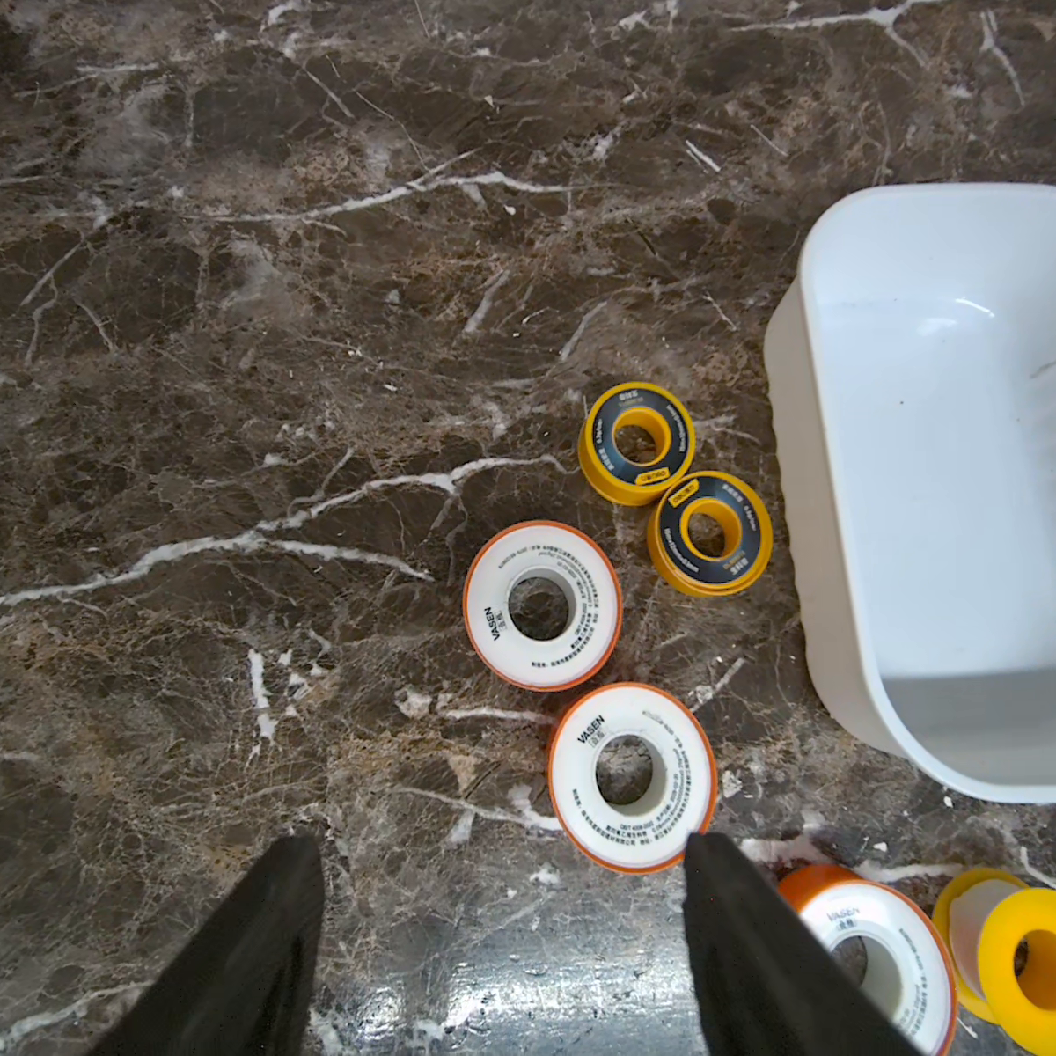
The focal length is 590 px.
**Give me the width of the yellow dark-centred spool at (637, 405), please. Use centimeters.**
6.0

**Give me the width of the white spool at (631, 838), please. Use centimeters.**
7.1

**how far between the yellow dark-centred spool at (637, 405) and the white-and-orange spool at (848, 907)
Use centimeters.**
22.2

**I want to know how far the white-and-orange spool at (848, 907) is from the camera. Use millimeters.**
242

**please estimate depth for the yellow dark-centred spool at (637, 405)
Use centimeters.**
29.5

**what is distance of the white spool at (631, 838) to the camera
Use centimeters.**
24.7

